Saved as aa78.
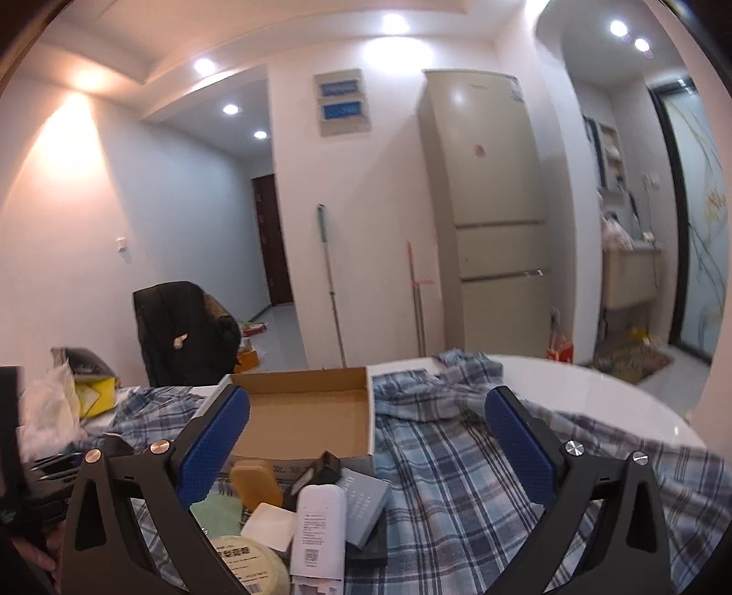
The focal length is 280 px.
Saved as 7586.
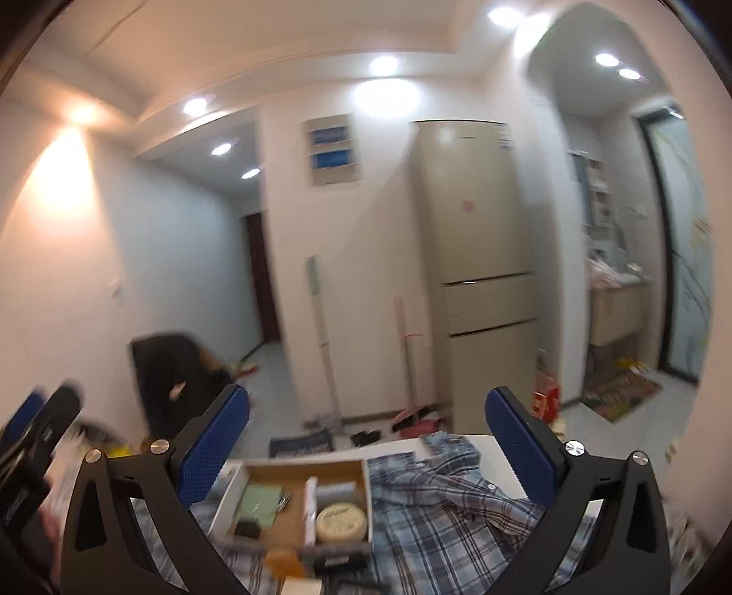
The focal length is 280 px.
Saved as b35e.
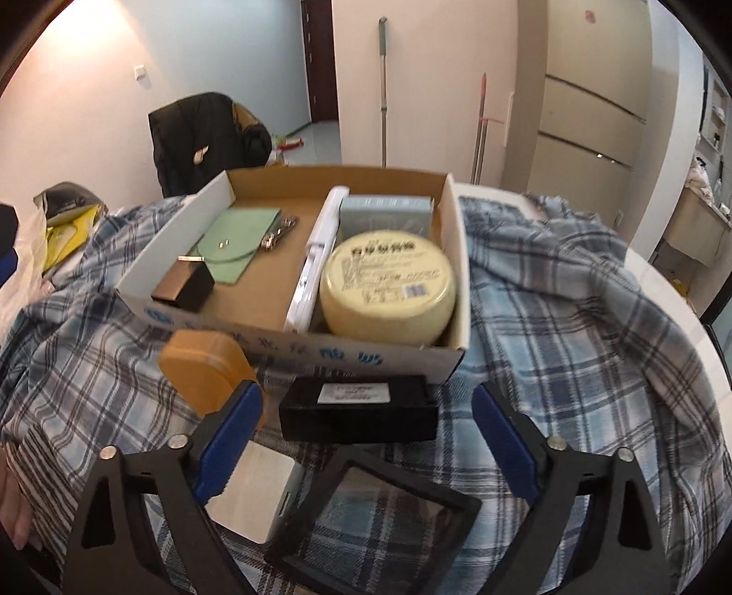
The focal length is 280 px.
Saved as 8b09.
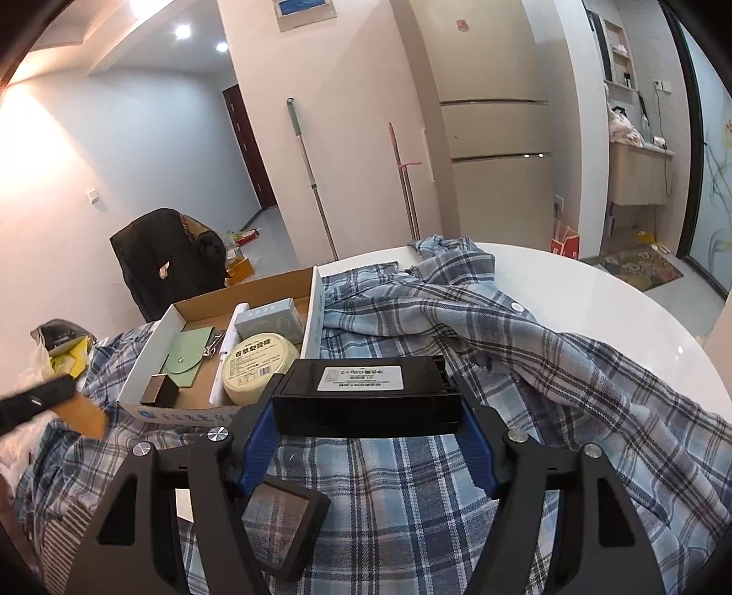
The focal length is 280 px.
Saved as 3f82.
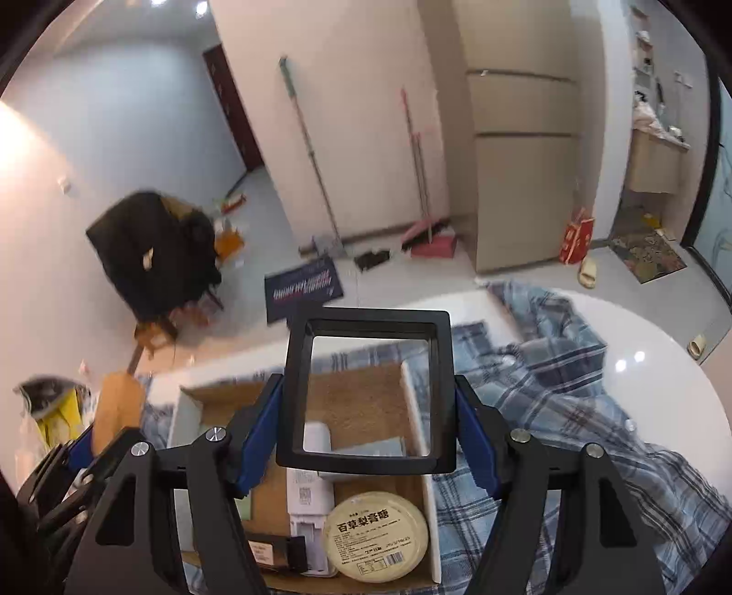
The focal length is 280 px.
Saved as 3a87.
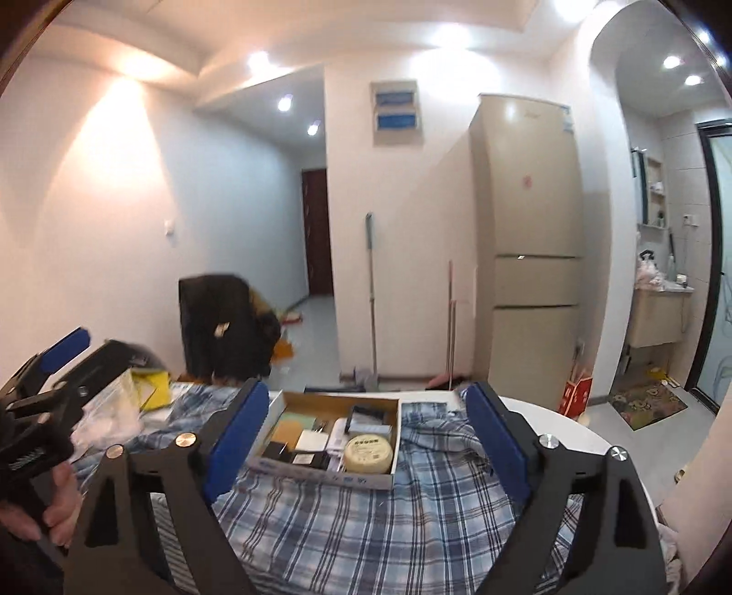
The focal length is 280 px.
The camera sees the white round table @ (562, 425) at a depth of forty centimetres.
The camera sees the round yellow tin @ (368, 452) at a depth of thirty-six centimetres.
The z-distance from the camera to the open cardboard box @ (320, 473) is thirty-four centimetres.
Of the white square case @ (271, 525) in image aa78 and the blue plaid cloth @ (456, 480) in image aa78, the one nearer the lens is the white square case.
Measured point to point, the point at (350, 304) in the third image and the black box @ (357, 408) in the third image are five centimetres apart.
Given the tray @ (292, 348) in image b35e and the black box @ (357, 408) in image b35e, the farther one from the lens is the tray.
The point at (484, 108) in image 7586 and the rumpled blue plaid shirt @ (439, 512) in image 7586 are two hundred thirty-four centimetres apart.
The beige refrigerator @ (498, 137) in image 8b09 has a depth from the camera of ninety-two centimetres.
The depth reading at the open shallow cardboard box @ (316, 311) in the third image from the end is twenty-eight centimetres.
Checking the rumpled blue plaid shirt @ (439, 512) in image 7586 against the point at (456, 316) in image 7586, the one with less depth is the rumpled blue plaid shirt @ (439, 512) in image 7586.
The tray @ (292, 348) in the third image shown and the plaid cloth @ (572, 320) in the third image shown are twenty centimetres apart.
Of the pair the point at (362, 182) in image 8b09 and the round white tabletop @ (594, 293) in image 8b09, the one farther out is the point at (362, 182) in image 8b09.
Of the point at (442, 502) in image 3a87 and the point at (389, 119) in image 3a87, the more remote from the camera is the point at (389, 119) in image 3a87.
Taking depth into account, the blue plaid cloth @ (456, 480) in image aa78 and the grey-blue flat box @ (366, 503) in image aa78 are ten centimetres apart.
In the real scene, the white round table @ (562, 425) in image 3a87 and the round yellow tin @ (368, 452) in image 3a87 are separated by thirty-seven centimetres, point to point.
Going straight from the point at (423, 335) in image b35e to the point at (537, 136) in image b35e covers one hundred fourteen centimetres.
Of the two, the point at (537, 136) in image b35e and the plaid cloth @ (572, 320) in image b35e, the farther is the point at (537, 136) in image b35e.
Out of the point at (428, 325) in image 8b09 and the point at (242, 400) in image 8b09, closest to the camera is the point at (242, 400) in image 8b09.
